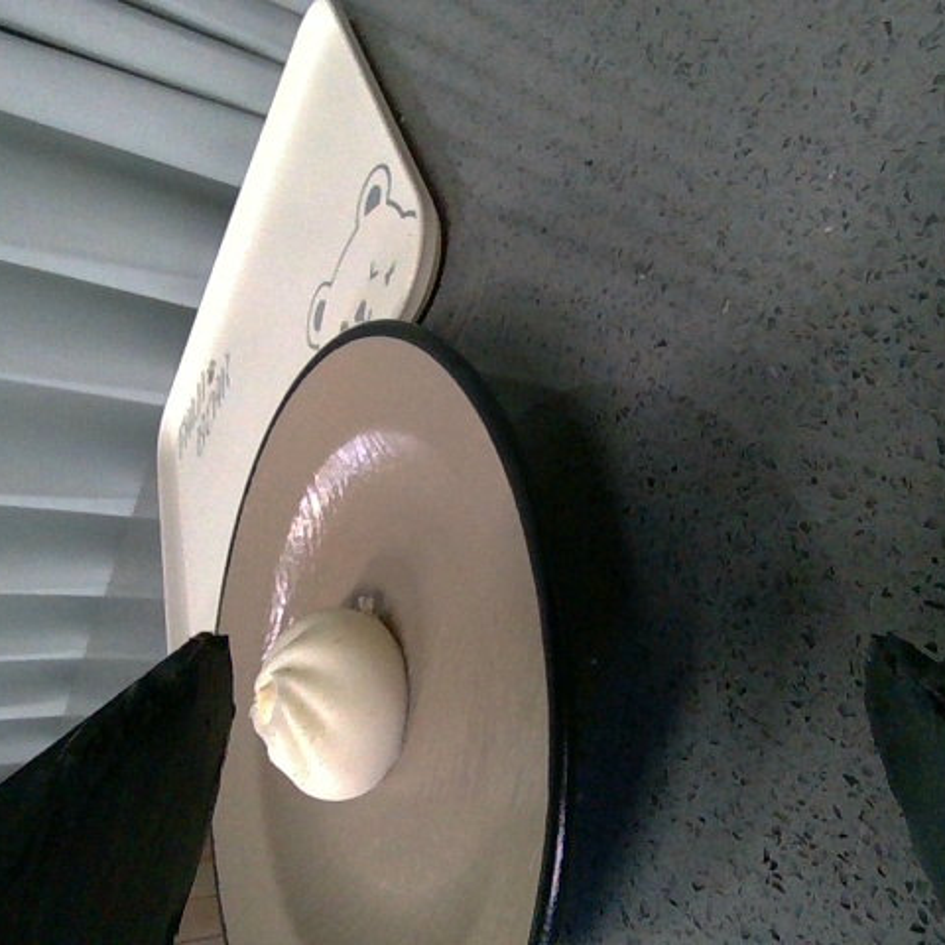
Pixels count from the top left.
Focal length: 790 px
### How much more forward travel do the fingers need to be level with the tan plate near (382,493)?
14.5 cm

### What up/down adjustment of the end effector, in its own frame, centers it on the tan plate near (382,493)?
6.2 cm down

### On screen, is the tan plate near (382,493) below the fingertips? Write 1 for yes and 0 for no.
0

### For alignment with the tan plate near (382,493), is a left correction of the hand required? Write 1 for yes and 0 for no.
1

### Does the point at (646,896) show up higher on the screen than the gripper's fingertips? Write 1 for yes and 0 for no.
0

